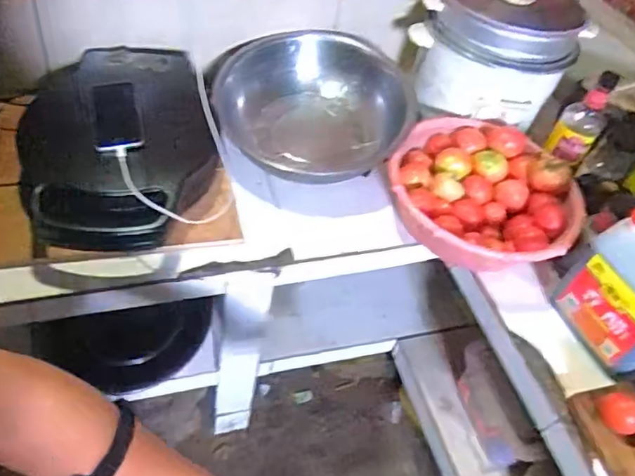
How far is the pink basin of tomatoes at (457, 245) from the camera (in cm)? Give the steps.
Edge pixels: (389, 194), (582, 195)
Actual size ~ 34.0 cm
Apparent size = sqrt((582 - 389)**2 + (195 - 194)**2) = 193 px
Focal length ~ 550 px
Distance = focal length * actual size / apparent size = 550 * 34.0 / 193 = 96.9 cm
